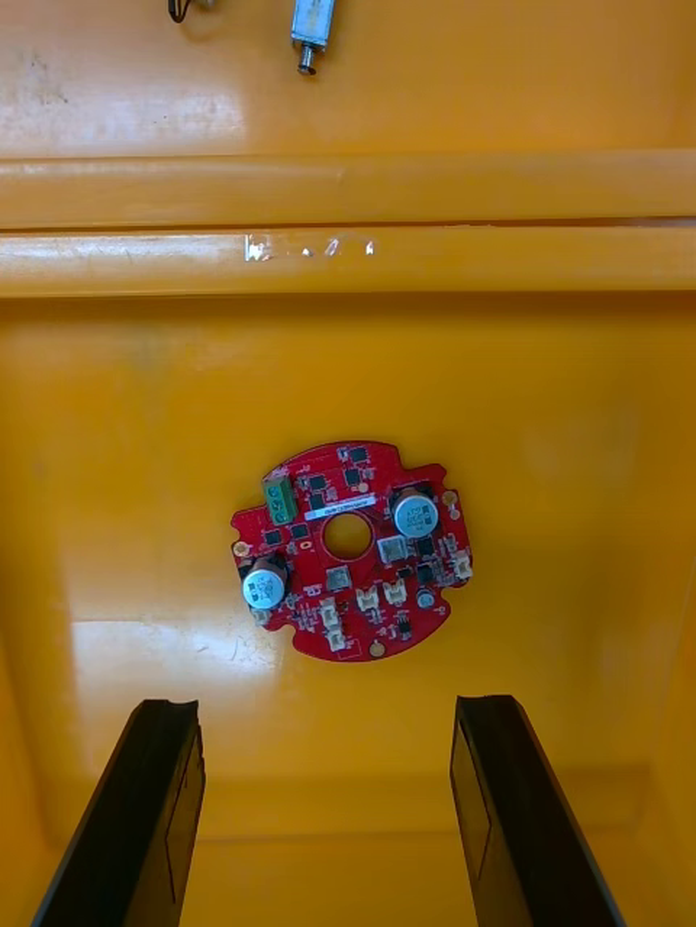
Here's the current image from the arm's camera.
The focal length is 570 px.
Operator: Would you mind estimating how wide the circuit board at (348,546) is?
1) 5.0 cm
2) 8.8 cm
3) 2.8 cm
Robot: 2
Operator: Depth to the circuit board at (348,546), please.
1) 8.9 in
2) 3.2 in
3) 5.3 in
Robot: 1
